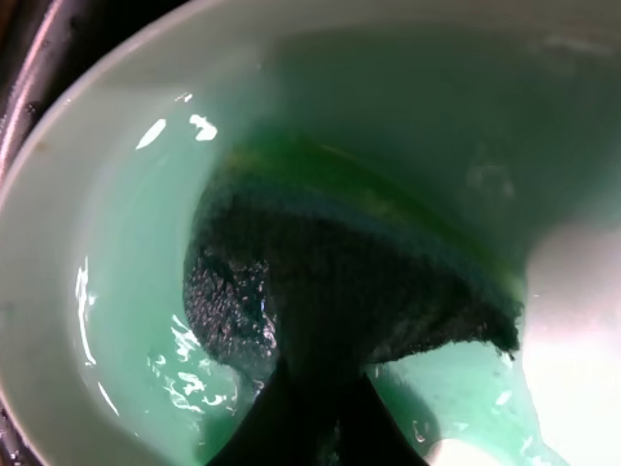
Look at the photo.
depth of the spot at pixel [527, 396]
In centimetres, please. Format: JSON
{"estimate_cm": 10.1}
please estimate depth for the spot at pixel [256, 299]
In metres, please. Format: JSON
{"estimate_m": 0.093}
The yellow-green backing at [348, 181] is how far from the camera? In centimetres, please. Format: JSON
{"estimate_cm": 8.4}
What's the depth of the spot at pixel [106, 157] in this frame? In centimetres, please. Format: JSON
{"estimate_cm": 8.3}
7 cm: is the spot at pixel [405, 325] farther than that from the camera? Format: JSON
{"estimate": true}
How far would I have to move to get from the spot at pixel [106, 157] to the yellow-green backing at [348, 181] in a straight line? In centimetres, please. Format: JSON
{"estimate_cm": 4.8}
